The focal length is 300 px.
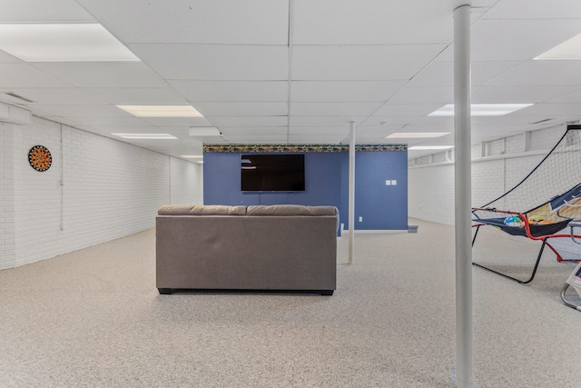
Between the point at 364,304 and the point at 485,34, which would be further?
the point at 364,304

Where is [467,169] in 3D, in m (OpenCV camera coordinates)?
(0.98, -0.14, 1.65)

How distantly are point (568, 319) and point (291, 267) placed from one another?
2.40 metres

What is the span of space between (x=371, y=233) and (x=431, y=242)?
1552 millimetres

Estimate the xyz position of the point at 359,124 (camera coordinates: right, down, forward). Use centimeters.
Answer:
(119, -121, 516)

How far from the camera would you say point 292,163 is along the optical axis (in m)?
7.41

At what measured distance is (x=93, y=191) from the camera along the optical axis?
588cm

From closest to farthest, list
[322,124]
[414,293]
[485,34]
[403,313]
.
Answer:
[485,34] → [403,313] → [414,293] → [322,124]

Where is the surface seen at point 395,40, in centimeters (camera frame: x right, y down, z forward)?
(80, -117, 228)

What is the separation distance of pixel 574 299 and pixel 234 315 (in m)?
3.32

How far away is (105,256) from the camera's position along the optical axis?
4.83 m

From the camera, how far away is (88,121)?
4.89 meters

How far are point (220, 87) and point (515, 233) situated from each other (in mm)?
3977

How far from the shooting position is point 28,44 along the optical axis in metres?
2.32

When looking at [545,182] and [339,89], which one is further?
[545,182]

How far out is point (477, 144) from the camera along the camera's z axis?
24.2 feet

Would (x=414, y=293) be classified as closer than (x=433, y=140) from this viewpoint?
Yes

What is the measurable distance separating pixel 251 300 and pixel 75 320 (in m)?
1.49

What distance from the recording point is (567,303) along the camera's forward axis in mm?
2783

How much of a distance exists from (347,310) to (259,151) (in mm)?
5415

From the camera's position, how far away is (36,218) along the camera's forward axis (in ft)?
15.0

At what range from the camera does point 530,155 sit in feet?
19.1

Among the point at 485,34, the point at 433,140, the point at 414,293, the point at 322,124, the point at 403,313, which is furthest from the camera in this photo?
the point at 433,140
